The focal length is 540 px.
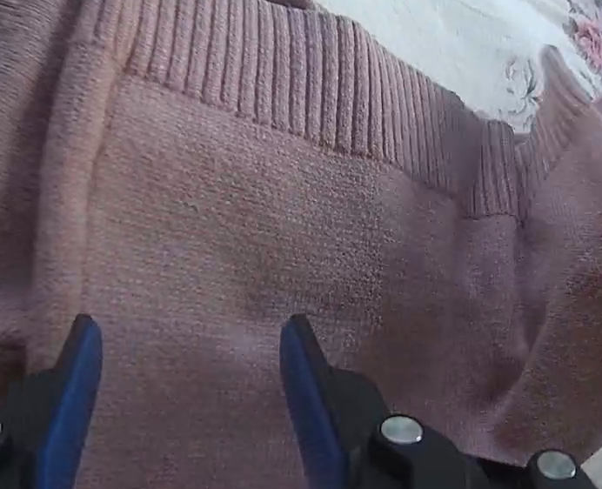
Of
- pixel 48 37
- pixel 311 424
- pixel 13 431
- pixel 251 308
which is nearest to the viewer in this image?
pixel 13 431

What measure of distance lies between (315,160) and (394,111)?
0.061 meters

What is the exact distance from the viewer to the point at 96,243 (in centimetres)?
16.0

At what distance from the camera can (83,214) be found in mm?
158

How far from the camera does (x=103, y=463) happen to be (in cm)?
15.4

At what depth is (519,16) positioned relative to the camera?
49.6 centimetres

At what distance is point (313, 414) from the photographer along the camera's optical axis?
96mm

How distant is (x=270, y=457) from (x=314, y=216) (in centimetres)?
9.6

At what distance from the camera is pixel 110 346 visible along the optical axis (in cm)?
15.5

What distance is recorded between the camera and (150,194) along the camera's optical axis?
177 mm

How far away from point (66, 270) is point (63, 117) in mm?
49

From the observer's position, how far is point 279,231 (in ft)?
0.678

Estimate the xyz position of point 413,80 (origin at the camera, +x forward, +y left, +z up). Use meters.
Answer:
(0.272, -0.062, 0.085)

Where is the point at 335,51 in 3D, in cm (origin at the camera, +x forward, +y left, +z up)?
(23.5, -1.8, 8.8)

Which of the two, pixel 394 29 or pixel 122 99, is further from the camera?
pixel 394 29

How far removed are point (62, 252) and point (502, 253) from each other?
0.220 m

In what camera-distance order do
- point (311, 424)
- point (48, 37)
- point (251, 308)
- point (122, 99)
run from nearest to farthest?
point (311, 424), point (48, 37), point (122, 99), point (251, 308)

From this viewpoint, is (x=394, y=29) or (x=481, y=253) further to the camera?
(x=394, y=29)

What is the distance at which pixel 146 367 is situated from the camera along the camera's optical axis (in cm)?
16.3

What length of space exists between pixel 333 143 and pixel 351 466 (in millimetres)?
168

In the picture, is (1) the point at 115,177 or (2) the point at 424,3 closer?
(1) the point at 115,177

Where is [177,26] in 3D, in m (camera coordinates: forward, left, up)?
(0.192, 0.046, 0.085)

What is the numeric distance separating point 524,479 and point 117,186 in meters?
0.146
